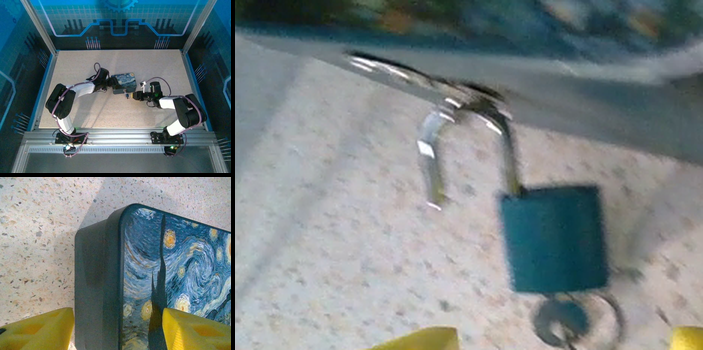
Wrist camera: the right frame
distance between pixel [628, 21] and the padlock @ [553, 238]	7.8 cm.
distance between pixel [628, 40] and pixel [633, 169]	9.0 cm.
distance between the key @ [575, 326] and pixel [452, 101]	6.4 cm.
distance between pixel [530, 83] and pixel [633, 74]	2.6 cm.
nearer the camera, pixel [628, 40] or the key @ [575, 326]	Pixel [628, 40].
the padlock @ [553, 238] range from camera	13.2 cm.
